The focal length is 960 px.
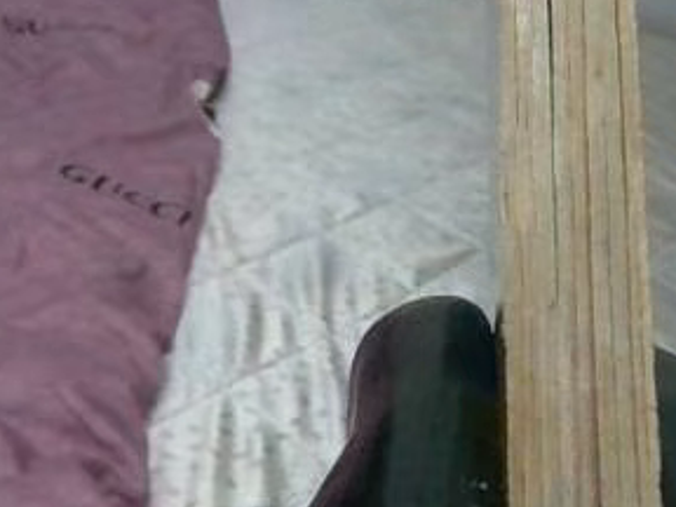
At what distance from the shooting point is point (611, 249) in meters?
0.063

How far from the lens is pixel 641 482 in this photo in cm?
5.9

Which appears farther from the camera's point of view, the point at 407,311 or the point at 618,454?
the point at 407,311

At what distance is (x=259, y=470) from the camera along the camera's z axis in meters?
0.536

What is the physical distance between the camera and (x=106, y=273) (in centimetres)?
62.6

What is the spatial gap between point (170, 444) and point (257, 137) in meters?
0.383

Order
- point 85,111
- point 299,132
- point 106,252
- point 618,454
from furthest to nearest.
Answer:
point 299,132
point 85,111
point 106,252
point 618,454

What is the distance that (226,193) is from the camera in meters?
0.776

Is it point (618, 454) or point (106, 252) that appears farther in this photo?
point (106, 252)

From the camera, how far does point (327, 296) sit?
683 mm

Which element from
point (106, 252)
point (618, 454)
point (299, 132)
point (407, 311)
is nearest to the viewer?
point (618, 454)

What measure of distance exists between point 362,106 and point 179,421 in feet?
1.577

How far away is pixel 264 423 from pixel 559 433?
1.699ft

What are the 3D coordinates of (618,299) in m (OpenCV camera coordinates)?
(0.019, 0.003, 0.062)

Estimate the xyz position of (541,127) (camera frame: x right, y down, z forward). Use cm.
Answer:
(1.4, -0.9, 6.6)

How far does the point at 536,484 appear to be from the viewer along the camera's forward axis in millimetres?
60

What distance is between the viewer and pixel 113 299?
60.6cm

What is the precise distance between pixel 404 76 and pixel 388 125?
12.9 cm

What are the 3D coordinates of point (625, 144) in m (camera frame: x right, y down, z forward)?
(0.020, -0.008, 0.065)

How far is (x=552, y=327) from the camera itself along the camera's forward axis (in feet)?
0.205

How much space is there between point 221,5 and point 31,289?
1.914 ft

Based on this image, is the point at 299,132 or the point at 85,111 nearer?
the point at 85,111
